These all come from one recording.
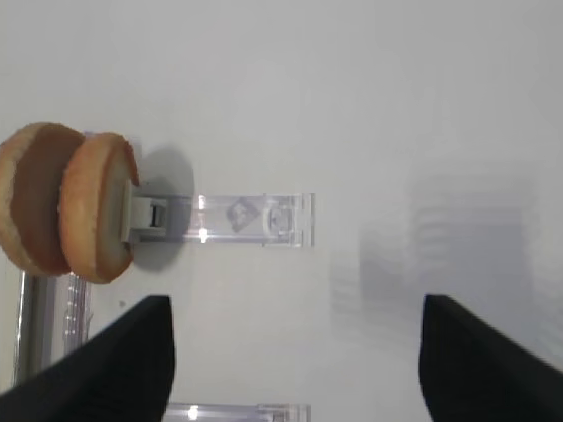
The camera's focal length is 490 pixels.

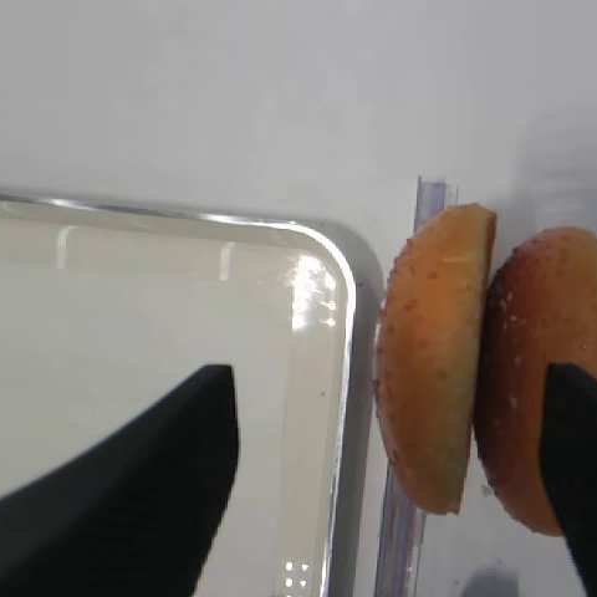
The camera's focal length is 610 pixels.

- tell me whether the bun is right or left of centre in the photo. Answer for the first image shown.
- Left.
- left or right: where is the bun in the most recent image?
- Right.
